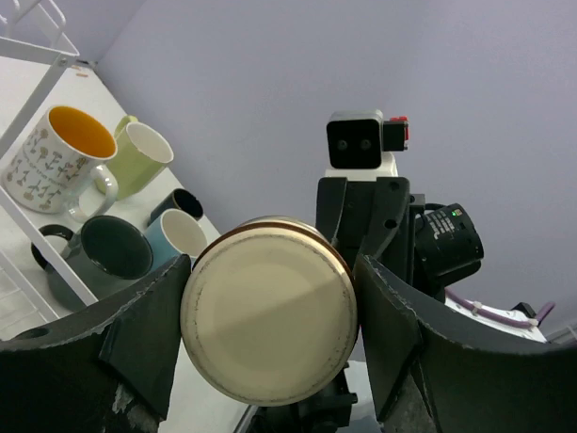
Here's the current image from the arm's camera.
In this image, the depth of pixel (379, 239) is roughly twenty-two centimetres.
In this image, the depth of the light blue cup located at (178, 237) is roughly fifty-two centimetres.
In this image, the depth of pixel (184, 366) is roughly fifty centimetres.
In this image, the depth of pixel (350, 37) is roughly sixty-eight centimetres.
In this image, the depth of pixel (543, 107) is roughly sixty-two centimetres.
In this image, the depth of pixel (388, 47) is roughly sixty-seven centimetres.
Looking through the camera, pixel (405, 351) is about nine centimetres away.
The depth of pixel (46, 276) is forty-three centimetres.
